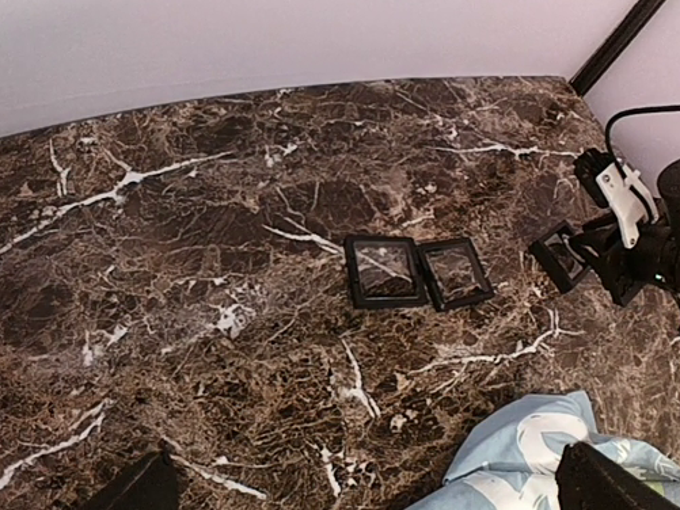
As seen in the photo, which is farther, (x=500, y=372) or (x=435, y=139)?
(x=435, y=139)

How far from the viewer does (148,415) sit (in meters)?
0.310

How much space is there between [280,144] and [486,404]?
0.325m

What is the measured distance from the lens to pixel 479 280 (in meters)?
0.456

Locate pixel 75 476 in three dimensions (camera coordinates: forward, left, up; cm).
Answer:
(27.0, 18.8, -15.9)

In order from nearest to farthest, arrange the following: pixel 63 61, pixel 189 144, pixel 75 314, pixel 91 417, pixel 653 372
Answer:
pixel 91 417
pixel 75 314
pixel 63 61
pixel 189 144
pixel 653 372

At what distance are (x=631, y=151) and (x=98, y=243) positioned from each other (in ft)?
2.851

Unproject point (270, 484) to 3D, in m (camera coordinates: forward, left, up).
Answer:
(0.312, 0.051, -0.169)

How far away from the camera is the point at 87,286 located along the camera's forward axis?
0.339 m

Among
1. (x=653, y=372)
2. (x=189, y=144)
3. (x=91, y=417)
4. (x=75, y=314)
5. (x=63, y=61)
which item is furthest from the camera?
(x=653, y=372)

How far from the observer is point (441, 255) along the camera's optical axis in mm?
460

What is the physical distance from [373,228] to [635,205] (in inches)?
10.12

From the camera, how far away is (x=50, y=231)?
350 millimetres

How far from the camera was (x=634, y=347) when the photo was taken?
48.6 cm

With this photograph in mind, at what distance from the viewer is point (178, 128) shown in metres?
0.441

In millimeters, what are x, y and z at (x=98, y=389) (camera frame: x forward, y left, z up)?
(306, 180, -101)

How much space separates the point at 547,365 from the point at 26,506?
18.81 inches

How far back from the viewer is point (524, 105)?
655 millimetres

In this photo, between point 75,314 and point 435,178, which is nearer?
point 75,314

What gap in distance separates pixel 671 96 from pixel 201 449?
870 mm

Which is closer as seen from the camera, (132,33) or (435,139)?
(132,33)

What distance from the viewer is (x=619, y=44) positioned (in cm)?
68.6

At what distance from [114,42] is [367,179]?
28.8cm
